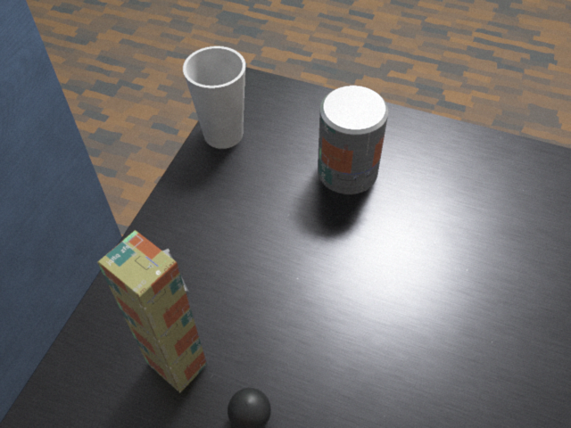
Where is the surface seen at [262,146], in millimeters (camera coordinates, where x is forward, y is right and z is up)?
(781, -29, 86)

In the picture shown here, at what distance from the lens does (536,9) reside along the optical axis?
2.41 meters

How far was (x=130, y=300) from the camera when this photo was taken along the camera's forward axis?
18.27 inches

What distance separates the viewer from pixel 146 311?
1.500 ft

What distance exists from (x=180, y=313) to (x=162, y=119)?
1.66 m

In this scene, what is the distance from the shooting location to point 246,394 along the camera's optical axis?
0.55 meters

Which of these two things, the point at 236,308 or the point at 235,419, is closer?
the point at 235,419

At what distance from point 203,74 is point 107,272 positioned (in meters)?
0.36

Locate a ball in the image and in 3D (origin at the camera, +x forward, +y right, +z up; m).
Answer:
(249, 408), at (0.543, -0.032, -0.172)

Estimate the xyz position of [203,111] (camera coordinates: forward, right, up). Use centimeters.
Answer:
(72.5, -9.6, 12.0)

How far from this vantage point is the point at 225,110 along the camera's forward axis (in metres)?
0.72

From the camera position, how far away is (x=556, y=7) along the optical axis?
241.3cm

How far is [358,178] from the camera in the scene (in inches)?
27.81

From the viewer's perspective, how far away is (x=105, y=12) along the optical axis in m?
2.43

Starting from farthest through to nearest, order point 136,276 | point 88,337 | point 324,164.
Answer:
1. point 324,164
2. point 88,337
3. point 136,276

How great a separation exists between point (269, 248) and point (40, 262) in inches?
26.83

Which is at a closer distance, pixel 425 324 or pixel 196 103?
pixel 425 324

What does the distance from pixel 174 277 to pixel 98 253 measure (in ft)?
3.26

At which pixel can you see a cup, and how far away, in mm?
(218, 100), 702 mm
